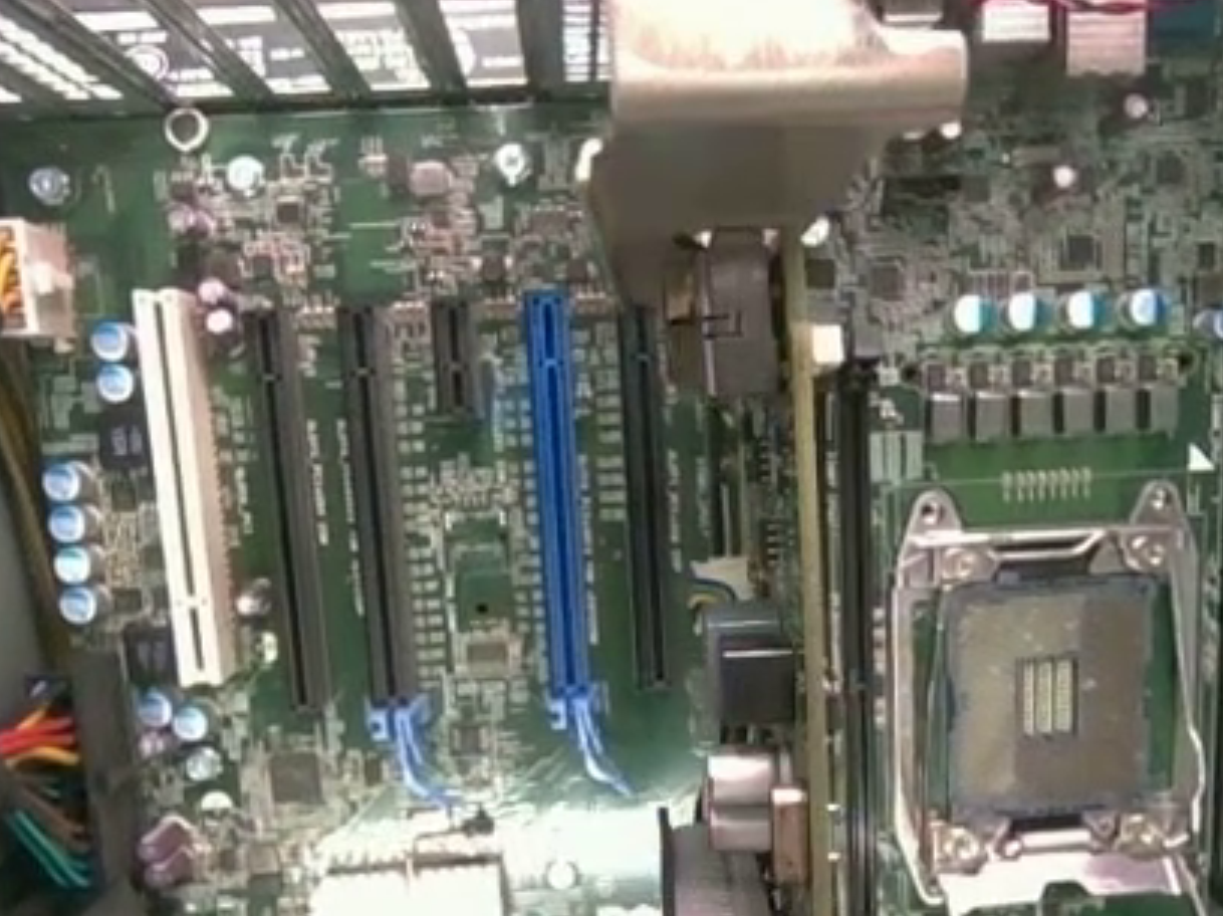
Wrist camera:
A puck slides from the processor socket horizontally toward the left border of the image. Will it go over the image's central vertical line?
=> yes
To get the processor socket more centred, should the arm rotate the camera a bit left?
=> no
